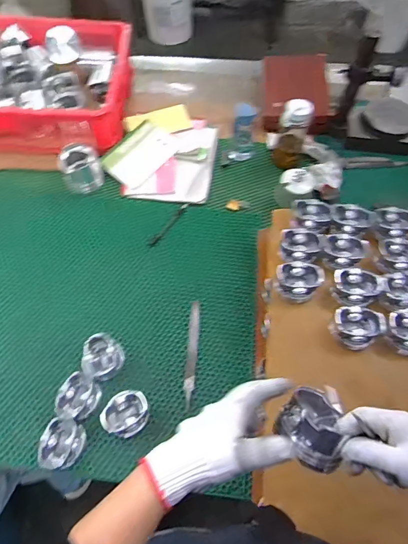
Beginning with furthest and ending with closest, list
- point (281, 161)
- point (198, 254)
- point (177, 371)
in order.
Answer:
point (281, 161)
point (198, 254)
point (177, 371)

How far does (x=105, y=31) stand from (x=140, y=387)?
41.47 inches

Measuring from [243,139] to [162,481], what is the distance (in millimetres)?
872

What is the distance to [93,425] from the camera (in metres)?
0.72

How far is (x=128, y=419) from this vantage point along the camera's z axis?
0.70 m

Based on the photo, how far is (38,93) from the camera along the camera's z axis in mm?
1052

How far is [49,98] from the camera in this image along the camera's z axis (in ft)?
3.45

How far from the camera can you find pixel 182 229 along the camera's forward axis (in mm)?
950

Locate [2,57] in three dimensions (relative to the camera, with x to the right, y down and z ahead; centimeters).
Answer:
(-56.6, -60.1, 105.7)

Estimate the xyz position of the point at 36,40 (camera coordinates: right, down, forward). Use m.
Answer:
(-0.522, -0.724, 1.175)

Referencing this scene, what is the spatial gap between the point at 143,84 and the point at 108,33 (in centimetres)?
16.7

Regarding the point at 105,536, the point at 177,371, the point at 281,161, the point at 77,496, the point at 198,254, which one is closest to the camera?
the point at 105,536

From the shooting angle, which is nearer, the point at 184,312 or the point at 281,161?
the point at 184,312

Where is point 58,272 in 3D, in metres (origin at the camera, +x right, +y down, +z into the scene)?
(-0.345, 0.001, 0.891)

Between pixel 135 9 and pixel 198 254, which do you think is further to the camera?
pixel 135 9

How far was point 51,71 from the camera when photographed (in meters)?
1.11

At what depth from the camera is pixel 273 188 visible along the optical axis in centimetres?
96.4

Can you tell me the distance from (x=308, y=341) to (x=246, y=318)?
0.19 meters

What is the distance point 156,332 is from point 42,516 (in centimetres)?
81.9

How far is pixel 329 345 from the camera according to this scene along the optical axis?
2.159 ft

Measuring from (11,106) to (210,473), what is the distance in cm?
107.3

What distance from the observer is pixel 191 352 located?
31.37 inches

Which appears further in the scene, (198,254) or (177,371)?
(198,254)
